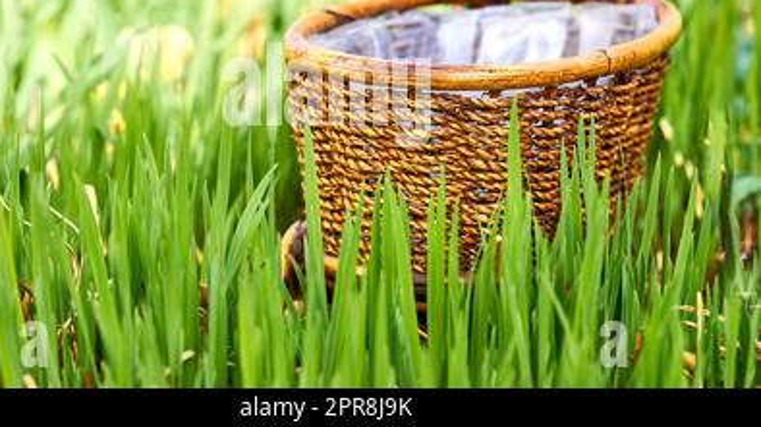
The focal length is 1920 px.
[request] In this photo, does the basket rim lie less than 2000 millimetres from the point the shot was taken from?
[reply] yes
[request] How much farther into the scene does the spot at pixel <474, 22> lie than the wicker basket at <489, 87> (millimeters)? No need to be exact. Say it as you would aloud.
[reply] one hundred seventy-five millimetres
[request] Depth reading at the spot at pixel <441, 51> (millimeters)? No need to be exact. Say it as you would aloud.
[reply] one thousand one hundred thirty-six millimetres
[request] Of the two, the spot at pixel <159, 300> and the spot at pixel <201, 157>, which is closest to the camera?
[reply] the spot at pixel <159, 300>
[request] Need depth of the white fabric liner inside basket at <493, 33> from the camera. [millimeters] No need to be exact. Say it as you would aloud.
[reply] one thousand one hundred thirty millimetres
